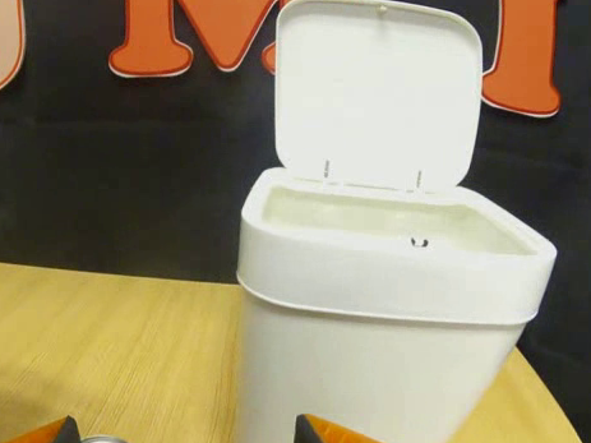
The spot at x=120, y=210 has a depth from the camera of 595 mm.
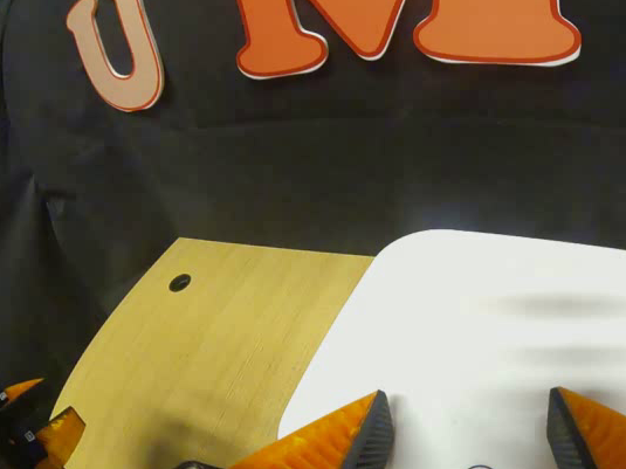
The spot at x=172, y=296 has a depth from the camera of 716 mm.
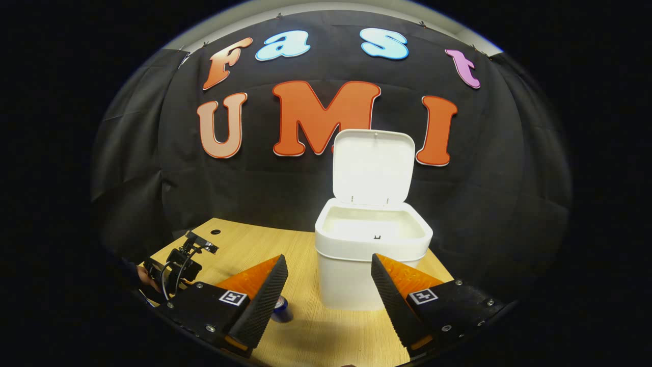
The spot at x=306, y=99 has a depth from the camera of 435 mm.
